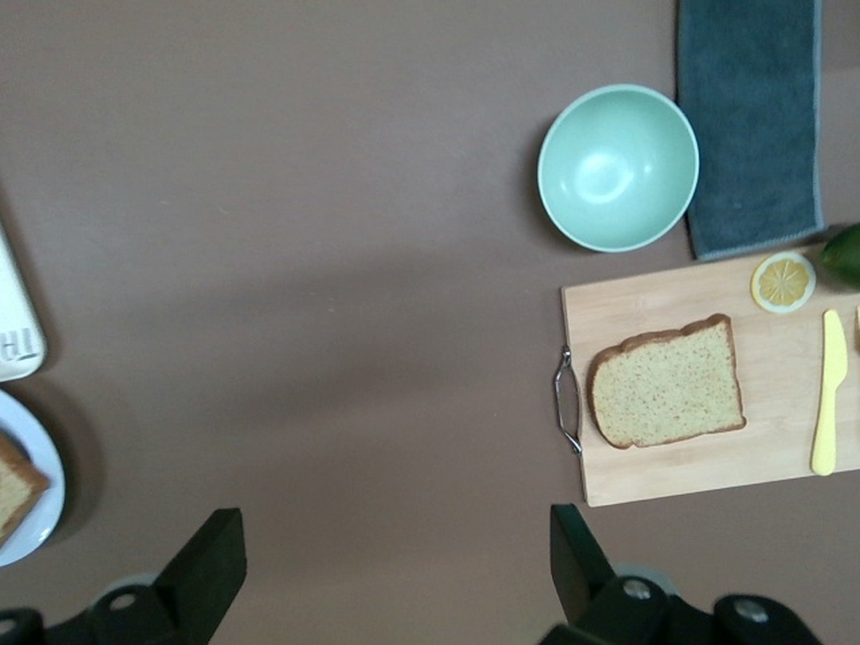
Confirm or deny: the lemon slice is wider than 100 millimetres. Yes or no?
No
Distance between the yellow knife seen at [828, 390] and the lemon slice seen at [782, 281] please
126 millimetres
